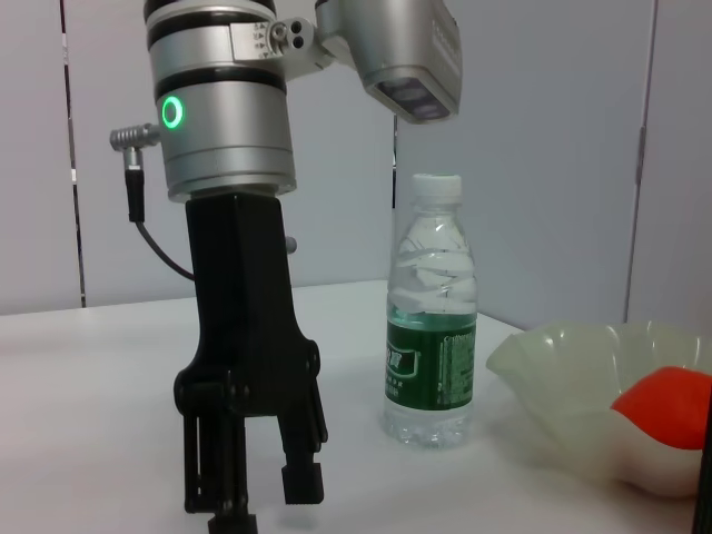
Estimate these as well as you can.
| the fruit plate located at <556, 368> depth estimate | 508 millimeters. |
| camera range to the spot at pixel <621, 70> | 579 millimeters. |
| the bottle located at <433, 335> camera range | 421 millimeters. |
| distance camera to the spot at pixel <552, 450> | 450 millimeters. |
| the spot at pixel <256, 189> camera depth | 292 millimeters. |
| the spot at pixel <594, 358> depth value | 519 millimeters. |
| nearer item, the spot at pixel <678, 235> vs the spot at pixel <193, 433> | The spot at pixel <193, 433>. |
